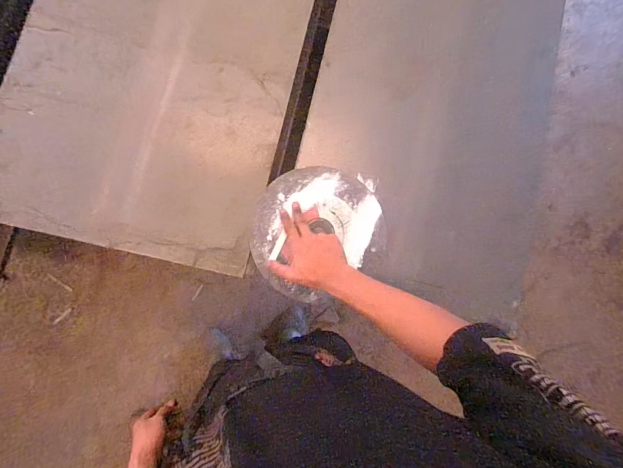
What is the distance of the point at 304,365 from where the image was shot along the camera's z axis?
0.468 meters

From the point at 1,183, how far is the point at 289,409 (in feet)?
2.007

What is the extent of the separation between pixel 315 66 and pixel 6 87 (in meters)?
0.567

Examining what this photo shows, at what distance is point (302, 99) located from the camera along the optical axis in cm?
64.5

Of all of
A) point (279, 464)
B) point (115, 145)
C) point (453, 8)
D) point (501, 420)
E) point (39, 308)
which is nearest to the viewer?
point (501, 420)

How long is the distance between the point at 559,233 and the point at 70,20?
3.120 ft

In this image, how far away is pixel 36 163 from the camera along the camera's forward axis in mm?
577

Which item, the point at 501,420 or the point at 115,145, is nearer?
the point at 501,420

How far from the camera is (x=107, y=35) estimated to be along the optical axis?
23.65 inches

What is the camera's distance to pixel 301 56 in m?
0.649

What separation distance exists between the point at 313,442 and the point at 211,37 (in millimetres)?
713

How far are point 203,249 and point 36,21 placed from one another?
51.7 centimetres

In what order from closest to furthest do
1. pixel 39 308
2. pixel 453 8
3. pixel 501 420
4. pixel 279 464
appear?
pixel 501 420, pixel 279 464, pixel 39 308, pixel 453 8

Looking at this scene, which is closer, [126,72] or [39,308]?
[39,308]

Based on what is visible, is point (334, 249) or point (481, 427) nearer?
point (481, 427)

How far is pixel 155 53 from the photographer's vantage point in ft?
2.008

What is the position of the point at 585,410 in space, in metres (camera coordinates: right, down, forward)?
(0.231, 0.149, 0.275)

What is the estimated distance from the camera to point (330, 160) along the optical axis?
0.637 metres

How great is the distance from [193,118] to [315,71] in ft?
0.839

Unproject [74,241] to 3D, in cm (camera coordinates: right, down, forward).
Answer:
(-40.4, 1.3, 55.5)

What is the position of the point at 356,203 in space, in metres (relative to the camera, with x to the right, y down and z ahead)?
(0.087, -0.060, 0.631)

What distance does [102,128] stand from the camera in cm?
59.2

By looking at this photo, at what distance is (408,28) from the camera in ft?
2.260
